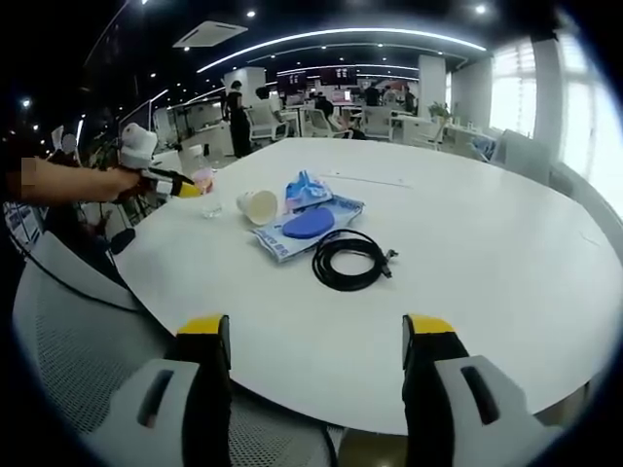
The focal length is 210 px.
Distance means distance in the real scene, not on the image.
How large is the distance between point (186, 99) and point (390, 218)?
6598 mm

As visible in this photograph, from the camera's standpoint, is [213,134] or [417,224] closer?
[417,224]

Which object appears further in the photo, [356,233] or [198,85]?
[198,85]

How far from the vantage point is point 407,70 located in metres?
3.87

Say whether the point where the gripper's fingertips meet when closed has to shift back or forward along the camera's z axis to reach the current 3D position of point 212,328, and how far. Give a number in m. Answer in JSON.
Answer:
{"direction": "back", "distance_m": 0.042}

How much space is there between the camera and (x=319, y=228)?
37.4 cm

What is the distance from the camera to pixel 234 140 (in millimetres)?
3372

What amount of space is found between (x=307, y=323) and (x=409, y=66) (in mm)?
6233

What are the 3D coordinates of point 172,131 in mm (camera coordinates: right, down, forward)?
(-4071, -2794, 4362)

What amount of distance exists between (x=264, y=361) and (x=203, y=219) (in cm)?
38.7

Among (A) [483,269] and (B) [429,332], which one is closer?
(B) [429,332]

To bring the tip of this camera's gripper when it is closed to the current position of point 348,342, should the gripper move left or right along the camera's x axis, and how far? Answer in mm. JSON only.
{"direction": "right", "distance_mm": 28}

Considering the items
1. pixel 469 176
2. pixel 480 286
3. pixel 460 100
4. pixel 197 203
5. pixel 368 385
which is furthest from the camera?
pixel 460 100

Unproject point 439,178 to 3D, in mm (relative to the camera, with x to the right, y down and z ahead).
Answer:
(427, -174, 597)

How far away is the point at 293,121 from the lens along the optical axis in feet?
11.32

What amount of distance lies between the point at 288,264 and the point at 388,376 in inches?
8.71

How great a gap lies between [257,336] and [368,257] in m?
0.20

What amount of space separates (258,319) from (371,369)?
0.496ft

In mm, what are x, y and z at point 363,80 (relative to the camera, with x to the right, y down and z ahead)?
(1330, -4070, 4423)

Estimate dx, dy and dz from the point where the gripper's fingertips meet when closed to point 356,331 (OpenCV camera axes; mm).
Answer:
(39, 66, 92)

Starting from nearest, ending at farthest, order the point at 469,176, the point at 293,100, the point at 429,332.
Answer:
the point at 429,332 < the point at 469,176 < the point at 293,100

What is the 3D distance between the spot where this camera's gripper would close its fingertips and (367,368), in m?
0.12

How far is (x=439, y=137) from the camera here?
2336 mm

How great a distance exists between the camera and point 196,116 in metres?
4.53

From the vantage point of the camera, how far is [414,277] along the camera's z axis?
0.914 feet

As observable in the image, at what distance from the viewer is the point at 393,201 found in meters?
0.47

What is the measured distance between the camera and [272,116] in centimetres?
266.3
